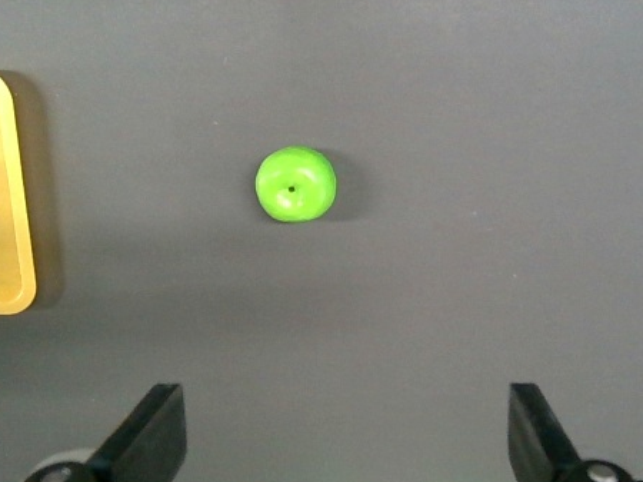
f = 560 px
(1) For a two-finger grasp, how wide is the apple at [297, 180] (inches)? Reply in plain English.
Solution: The real-world width of the apple at [297, 180] is close to 3.0 inches.
